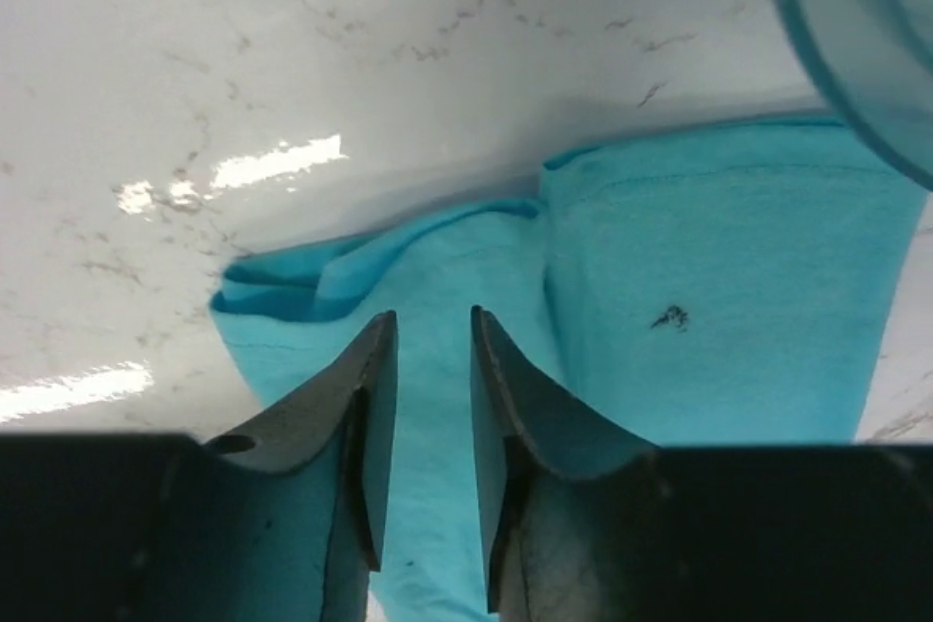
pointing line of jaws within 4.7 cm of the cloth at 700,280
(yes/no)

no

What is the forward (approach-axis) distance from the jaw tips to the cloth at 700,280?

Approximately 3.8 cm.

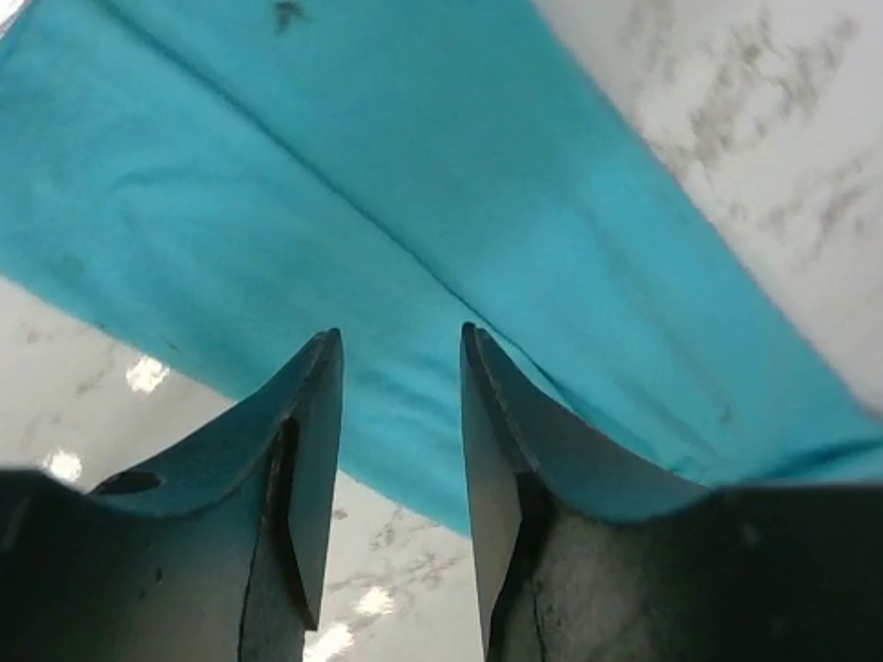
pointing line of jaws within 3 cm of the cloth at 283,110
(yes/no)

no

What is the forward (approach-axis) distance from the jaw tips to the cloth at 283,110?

Approximately 13.3 cm.

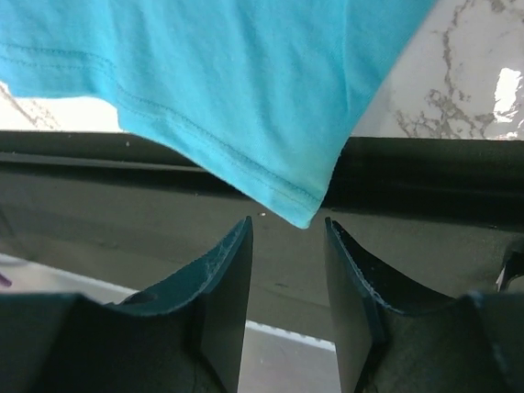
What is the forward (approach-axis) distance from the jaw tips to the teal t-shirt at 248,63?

Approximately 3.2 cm.

